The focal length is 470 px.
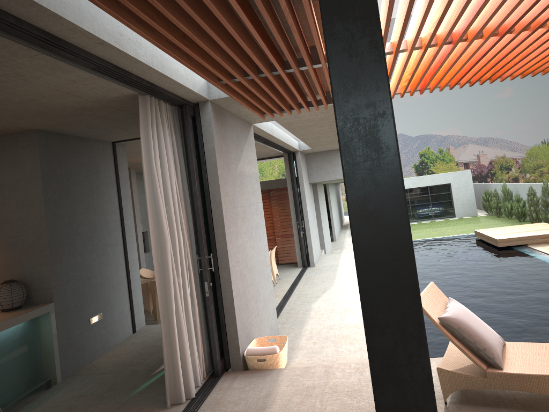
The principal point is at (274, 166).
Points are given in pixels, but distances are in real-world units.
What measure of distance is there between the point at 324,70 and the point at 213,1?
5.54ft

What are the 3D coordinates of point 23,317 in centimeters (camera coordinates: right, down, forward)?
(-265, 160, 502)

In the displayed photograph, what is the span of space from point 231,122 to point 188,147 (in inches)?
44.6

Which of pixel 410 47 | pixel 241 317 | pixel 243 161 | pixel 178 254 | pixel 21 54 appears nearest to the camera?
pixel 21 54

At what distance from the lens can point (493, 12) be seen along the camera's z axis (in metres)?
2.94

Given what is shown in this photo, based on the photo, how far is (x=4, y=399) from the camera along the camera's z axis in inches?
190

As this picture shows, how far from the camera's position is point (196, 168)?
5.16 meters

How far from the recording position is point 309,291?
10.1 m

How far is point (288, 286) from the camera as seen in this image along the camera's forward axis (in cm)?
1080

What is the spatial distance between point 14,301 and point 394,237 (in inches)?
217

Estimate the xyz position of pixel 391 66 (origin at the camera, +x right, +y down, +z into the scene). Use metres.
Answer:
(0.99, -0.84, 4.01)

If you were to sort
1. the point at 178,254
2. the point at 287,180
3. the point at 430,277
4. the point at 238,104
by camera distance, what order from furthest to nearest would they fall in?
the point at 287,180, the point at 430,277, the point at 238,104, the point at 178,254

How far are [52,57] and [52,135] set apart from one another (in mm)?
3001

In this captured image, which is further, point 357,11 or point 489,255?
point 489,255

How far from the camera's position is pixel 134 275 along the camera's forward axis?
7500 millimetres

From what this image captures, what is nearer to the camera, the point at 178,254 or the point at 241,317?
the point at 178,254

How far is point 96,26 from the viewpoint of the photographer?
9.87 ft

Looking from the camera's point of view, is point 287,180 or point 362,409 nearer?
point 362,409

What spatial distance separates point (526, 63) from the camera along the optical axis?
4580 millimetres

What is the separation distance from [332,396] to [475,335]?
135 cm

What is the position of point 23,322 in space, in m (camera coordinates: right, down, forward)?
(-2.77, 1.72, 5.22)

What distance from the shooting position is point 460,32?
3.35 metres

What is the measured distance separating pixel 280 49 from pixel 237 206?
101 inches
